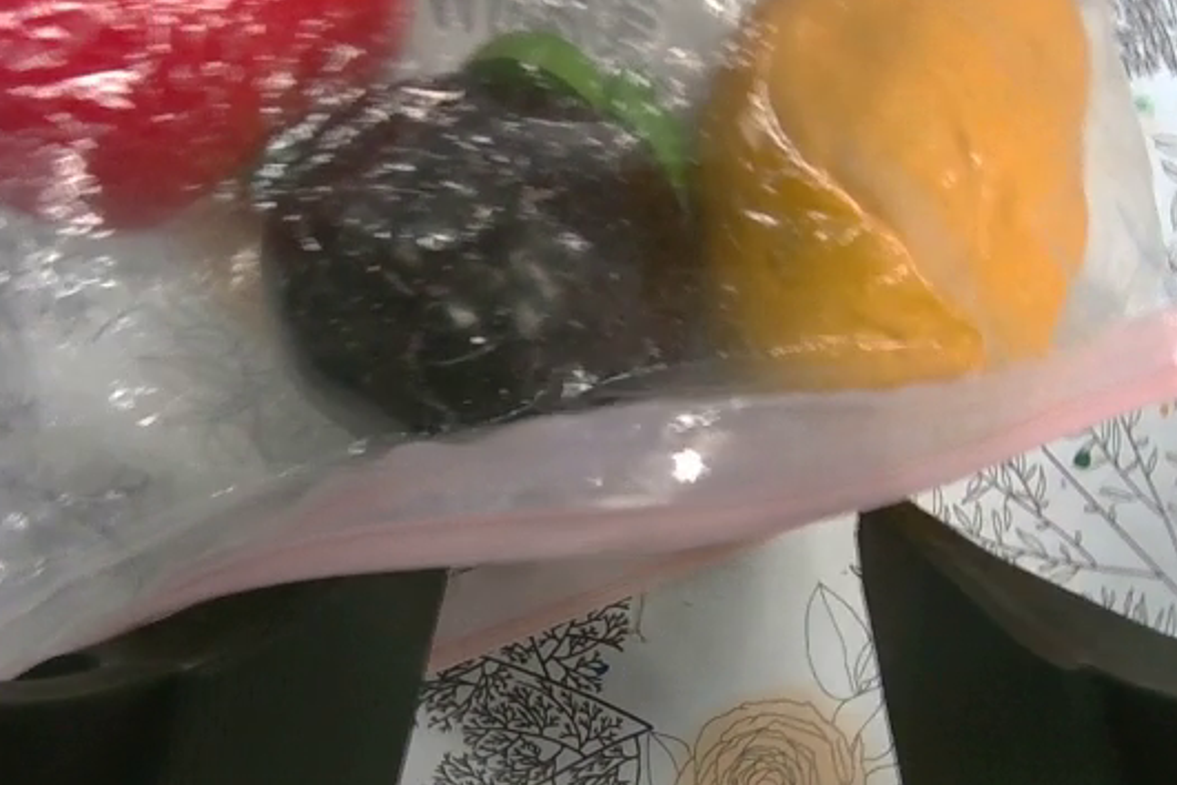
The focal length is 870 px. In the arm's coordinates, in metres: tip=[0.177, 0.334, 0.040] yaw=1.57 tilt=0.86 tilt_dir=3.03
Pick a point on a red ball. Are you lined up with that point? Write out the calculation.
Red ball: pixel (154, 9)
Spot straight below the gripper: (636, 490)
Offset right in the image ≈ -0.069 m
Offset up in the image ≈ 0.072 m
Image right, in the arm's axes = (cos(yaw), sin(yaw)) = (cos(1.57), sin(1.57)) = (0.001, 1.000)
Image up, in the arm's axes = (-sin(yaw), cos(yaw)) = (-1.000, 0.001)
Move = offset right × image right + offset up × image up = -0.069 × (0.001, 1.000) + 0.072 × (-1.000, 0.001) = (-0.072, -0.069) m
New position = tip + move = (0.177, 0.334) + (-0.072, -0.069) = (0.105, 0.265) m
Length of the move = √((-0.072)² + (-0.069)²) = 0.100 m
Lined up (within 0.02 m)? 0.100 ≥ 0.02, so no
